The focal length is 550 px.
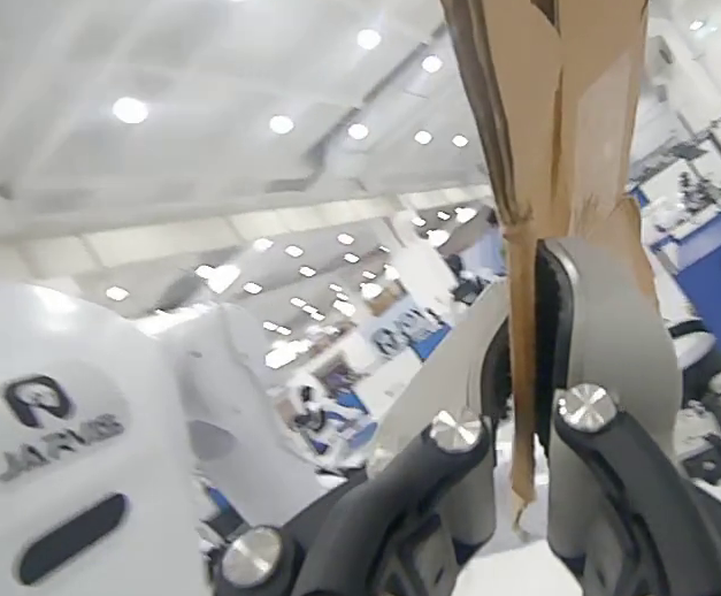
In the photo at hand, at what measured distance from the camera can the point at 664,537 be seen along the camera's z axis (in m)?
0.062

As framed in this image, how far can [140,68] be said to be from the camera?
443.1 centimetres

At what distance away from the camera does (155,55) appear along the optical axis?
4.384 meters

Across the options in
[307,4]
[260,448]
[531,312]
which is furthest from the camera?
[307,4]

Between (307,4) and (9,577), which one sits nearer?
(9,577)

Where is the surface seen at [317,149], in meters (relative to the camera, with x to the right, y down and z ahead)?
(-0.453, -1.750, 6.685)

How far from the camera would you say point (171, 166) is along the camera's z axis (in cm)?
564.2

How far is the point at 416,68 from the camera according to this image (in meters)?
6.225

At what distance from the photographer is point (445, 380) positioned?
0.098 metres

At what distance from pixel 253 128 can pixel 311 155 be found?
1066 millimetres

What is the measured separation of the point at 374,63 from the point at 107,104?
258.7 cm

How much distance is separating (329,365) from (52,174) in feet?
9.608

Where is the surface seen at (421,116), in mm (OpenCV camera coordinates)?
(738, -2154, 6493)

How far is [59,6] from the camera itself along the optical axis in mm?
3616

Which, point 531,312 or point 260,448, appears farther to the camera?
point 260,448

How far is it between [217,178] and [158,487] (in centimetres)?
607.3

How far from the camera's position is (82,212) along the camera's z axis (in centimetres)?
545.0

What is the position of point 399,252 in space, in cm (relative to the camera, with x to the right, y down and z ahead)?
(46.7, -50.8, 617.0)

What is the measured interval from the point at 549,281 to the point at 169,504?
14.78 inches

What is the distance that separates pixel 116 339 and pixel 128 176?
215.38 inches

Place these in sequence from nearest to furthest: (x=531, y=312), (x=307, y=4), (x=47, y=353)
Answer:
1. (x=531, y=312)
2. (x=47, y=353)
3. (x=307, y=4)

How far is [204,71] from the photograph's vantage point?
4778 millimetres
